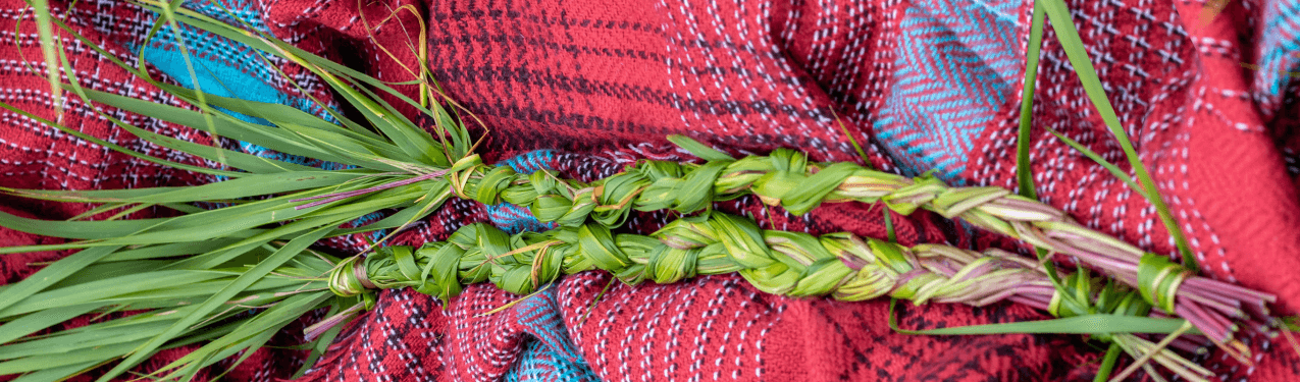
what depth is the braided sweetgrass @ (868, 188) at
0.268 metres
